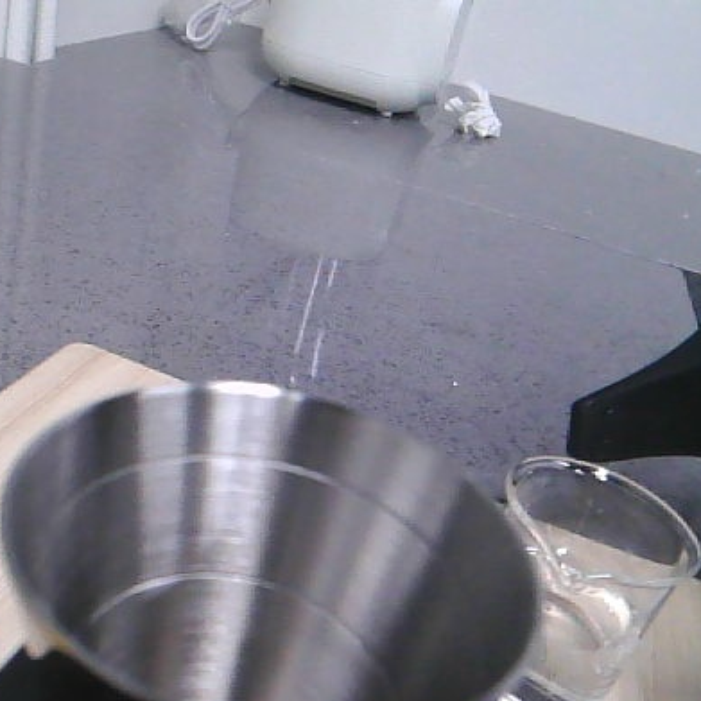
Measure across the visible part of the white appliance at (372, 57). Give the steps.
Actual span ≈ 20.6 cm
Opposite edges: (266, 57), (454, 57)
Apparent span = 454 - 266 = 188 px
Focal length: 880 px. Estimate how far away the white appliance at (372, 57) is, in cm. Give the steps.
Distance = focal length * actual span / apparent span = 880 * 20.6 / 188 = 96.4 cm
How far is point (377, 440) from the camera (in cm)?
9.9
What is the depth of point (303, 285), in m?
0.523
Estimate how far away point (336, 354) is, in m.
0.454
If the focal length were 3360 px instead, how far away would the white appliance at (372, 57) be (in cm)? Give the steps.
Distance = focal length * actual span / apparent span = 3360 * 20.6 / 188 = 368.2 cm
